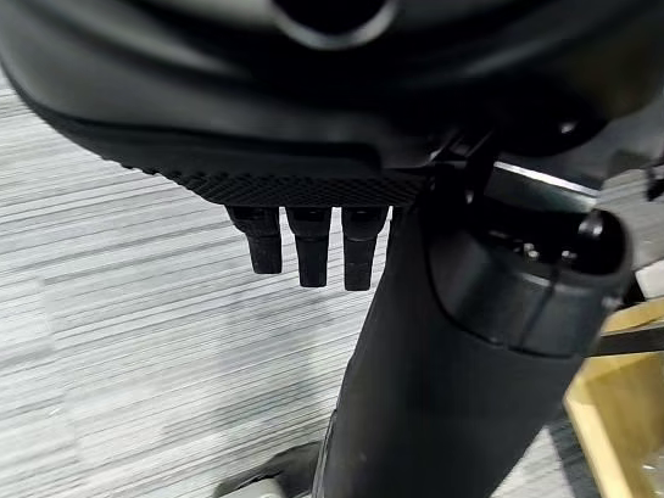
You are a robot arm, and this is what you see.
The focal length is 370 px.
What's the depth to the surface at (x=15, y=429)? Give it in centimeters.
48.0 cm

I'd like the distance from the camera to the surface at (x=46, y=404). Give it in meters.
0.492 m

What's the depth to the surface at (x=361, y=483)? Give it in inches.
3.2 in

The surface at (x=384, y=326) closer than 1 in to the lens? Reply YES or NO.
NO

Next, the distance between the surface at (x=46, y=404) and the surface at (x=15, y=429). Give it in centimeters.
4.6 cm

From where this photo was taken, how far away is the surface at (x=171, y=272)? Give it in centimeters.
55.6 cm

